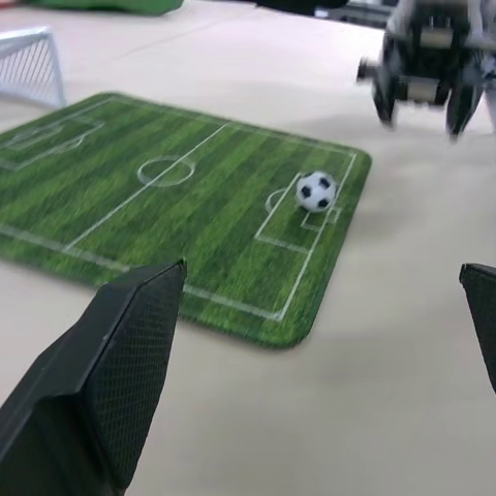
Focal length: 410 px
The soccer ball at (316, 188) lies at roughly twenty-two centimetres from the camera.
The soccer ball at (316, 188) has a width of two centimetres.
